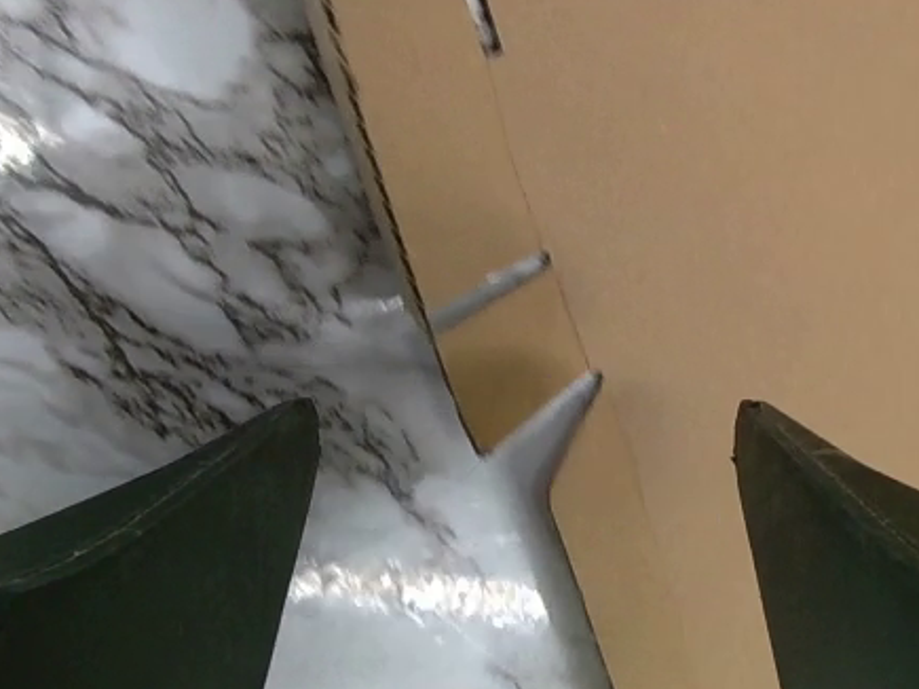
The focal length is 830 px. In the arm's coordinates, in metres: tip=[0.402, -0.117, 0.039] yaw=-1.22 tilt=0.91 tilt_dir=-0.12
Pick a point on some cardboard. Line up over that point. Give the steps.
Cardboard: at (793, 79)
Spot straight below the gripper: (501, 416)
Gap right in the picture ≈ 0.086 m
Gap up in the picture ≈ 0.073 m
Picture right, in the arm's axes = (cos(yaw), sin(yaw)) = (cos(-1.22), sin(-1.22)) = (0.344, -0.939)
Picture up, in the arm's axes = (-sin(yaw), cos(yaw)) = (0.939, 0.344)
Move = gap right × picture right + gap up × picture up = 0.086 × (0.344, -0.939) + 0.073 × (0.939, 0.344) = (0.098, -0.056) m
Target = tip + move = (0.402, -0.117) + (0.098, -0.056) = (0.500, -0.173) m
Length of the move = √(0.098² + (-0.056)²) = 0.113 m
Lined up before the move (within 0.02 m)? 0.113 ≥ 0.02, so no
